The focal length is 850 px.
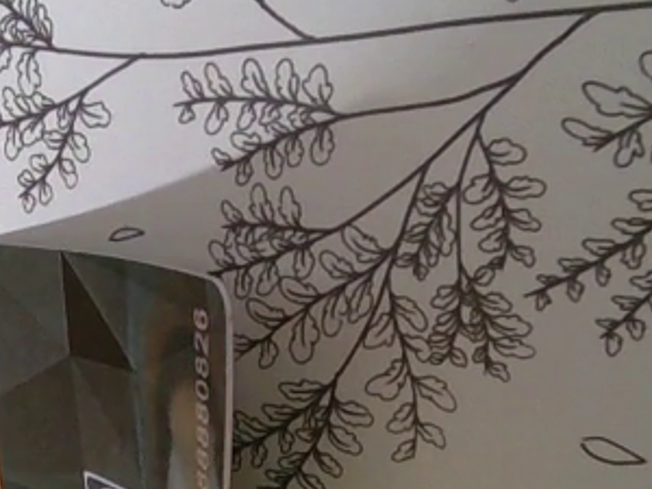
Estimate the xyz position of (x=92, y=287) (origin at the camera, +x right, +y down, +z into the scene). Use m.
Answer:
(-0.027, 0.005, 0.097)

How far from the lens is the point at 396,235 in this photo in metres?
0.09

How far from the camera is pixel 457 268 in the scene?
90 mm

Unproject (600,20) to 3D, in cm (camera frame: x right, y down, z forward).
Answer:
(2.4, -2.0, 8.2)

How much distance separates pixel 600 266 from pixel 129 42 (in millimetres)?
56

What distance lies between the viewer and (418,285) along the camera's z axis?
92 millimetres

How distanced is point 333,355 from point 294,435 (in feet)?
0.04

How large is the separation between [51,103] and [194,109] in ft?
0.07

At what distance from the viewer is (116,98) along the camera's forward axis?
0.326 ft

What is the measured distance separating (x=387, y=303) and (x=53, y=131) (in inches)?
1.83

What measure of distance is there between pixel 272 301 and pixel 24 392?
37 mm

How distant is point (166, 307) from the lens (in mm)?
91

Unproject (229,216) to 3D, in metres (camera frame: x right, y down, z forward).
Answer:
(-0.011, -0.003, 0.097)

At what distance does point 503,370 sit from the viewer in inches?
3.55

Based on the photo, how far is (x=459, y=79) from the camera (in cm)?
8.7

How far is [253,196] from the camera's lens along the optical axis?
9.6cm

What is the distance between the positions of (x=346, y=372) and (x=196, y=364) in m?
0.02

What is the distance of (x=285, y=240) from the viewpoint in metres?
0.10
